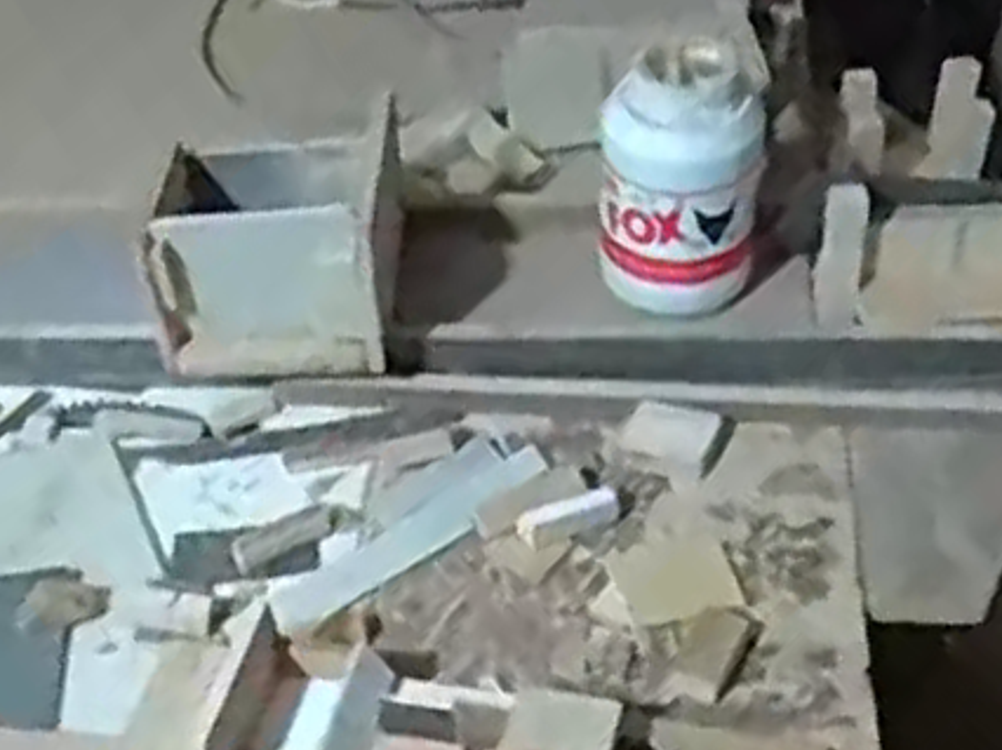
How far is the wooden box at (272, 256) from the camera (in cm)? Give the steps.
Endpoints: (383, 98), (381, 375)
Physical size ≈ 17.1 cm
Size in the image = √((383 − 381)² + (375 − 98)²) = 277 px
Focal length ≈ 1560 px
Depth = focal length × physical size ÷ size in the image = 1560 × 17.1 ÷ 277 = 96.3 cm
